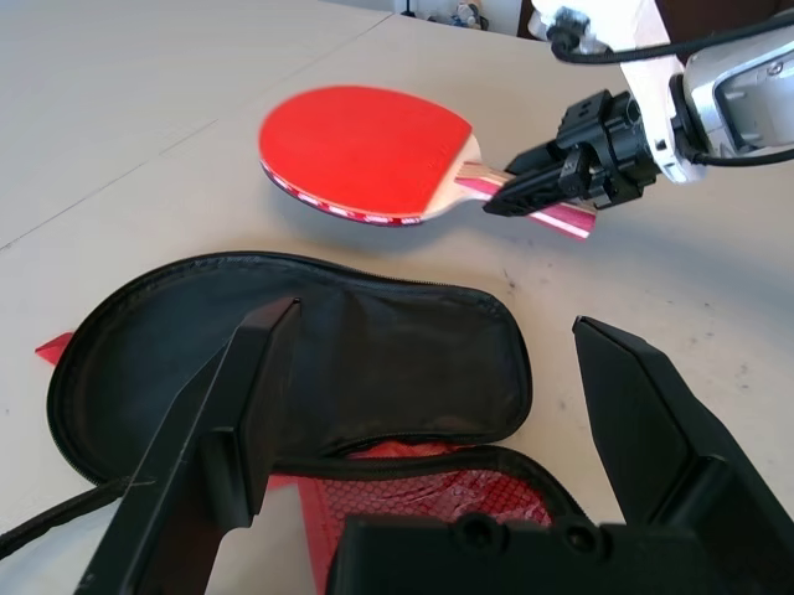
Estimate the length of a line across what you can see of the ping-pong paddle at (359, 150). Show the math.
Real size ≈ 19.3 cm
Endpoints: (262, 125), (499, 188)
Size in pixels = √((499 − 262)² + (188 − 125)²) = 245 px
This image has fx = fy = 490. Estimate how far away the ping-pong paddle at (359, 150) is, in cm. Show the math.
Depth = focal length × real size / size in pixels = 490 × 19.3 / 245 = 38.6 cm
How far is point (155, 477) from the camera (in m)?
0.070
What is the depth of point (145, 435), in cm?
26.9
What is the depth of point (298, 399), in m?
0.280
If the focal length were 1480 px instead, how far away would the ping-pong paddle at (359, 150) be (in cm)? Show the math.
Depth = focal length × real size / size in pixels = 1480 × 19.3 / 245 = 116.6 cm
